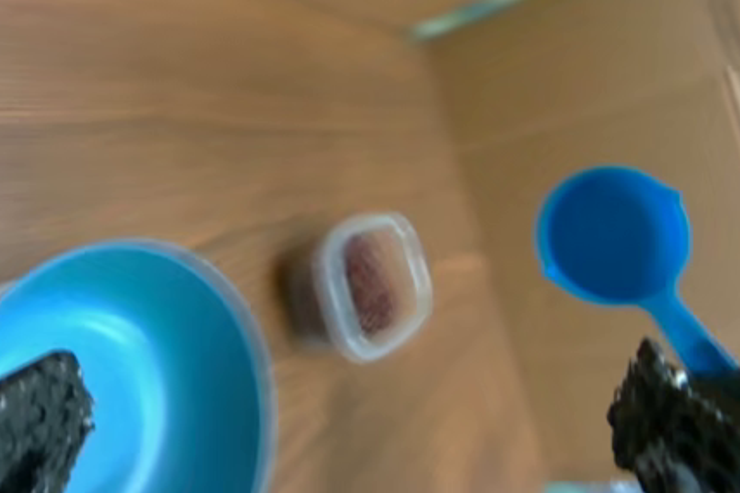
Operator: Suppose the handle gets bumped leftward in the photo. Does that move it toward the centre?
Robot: yes
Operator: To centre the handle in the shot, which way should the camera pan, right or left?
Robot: right
